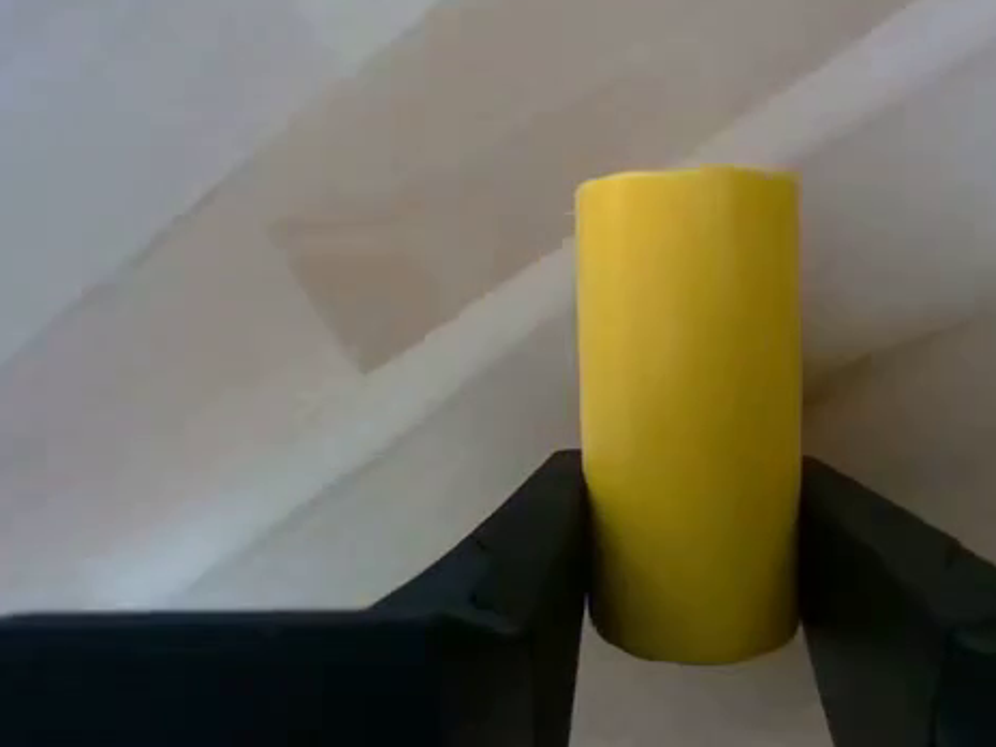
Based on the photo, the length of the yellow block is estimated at 2.4 inches.
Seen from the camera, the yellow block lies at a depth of 3.3 inches.
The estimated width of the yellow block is 1.1 inches.
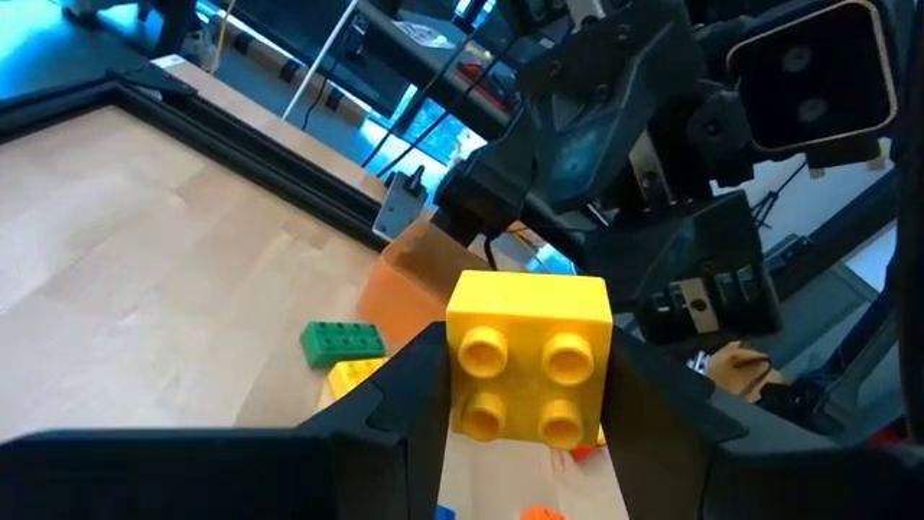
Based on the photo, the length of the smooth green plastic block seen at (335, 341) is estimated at 2.6 inches.
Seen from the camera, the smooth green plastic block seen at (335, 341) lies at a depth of 14.9 inches.
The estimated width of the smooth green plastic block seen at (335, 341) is 1.3 inches.
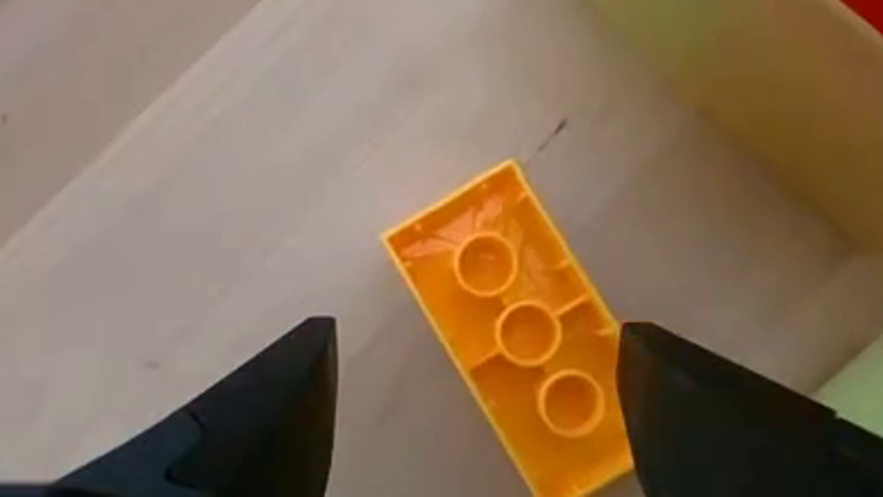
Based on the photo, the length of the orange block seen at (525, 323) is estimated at 2.5 inches.
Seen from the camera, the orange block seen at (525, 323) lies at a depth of 5.7 inches.
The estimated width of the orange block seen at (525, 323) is 1.2 inches.
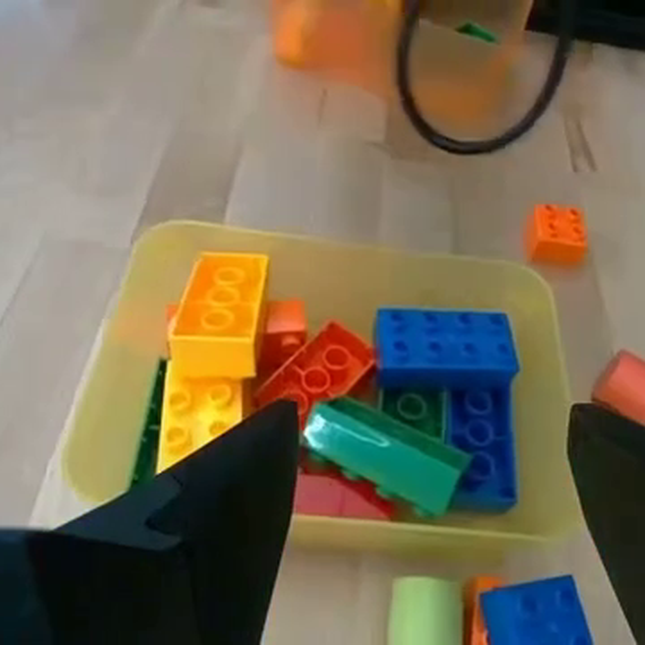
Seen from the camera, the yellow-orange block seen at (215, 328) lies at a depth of 8.7 inches.
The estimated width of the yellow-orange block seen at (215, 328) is 1.3 inches.
